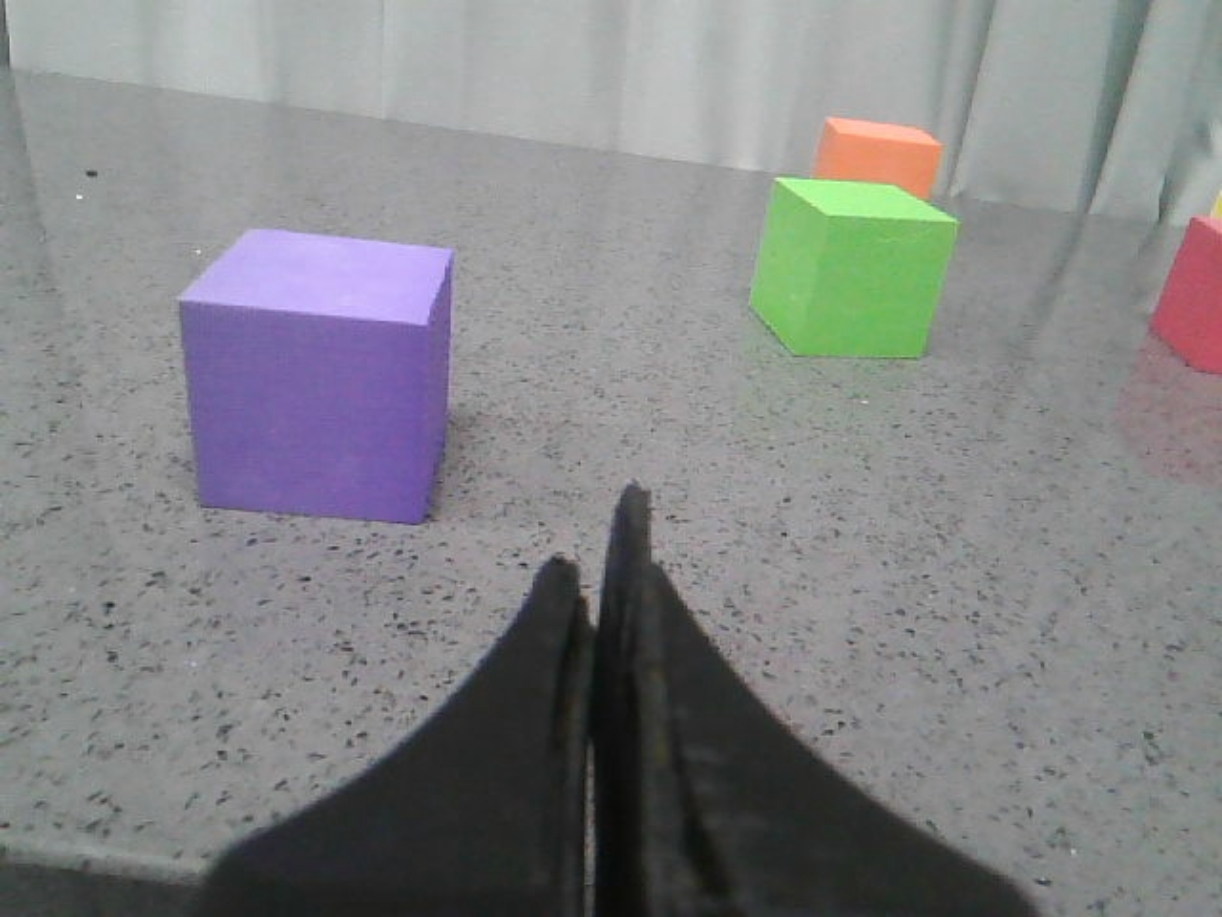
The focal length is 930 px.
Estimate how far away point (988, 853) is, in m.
0.18
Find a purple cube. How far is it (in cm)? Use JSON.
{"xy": [316, 335], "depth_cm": 23.2}
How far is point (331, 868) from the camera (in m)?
0.06
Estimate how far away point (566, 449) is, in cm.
30.5
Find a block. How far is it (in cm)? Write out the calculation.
Pixel: (854, 253)
Edge pixels: (760, 253), (940, 289)
Span in the image = sqrt((940 - 760)^2 + (289 - 253)^2) = 184 px
True span ≈ 8.1 cm
Depth = focal length * true span / span in the image = 930 * 8.1 / 184 = 40.9 cm
